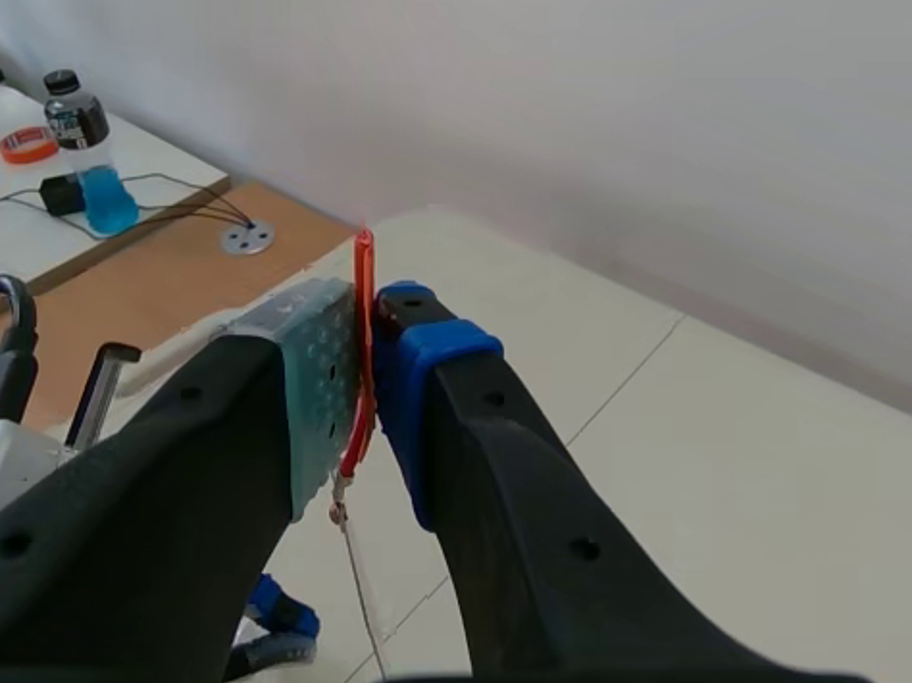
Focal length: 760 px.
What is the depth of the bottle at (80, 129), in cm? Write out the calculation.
True size: about 22.9 cm
Opposite edges: (57, 72), (122, 232)
Apparent size = sqrt((122 - 57)^2 + (232 - 72)^2) = 173 px
Depth = focal length * true size / apparent size = 760 * 22.9 / 173 = 100.6 cm
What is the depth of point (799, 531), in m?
0.426
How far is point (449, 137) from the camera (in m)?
0.829
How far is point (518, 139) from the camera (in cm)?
76.5
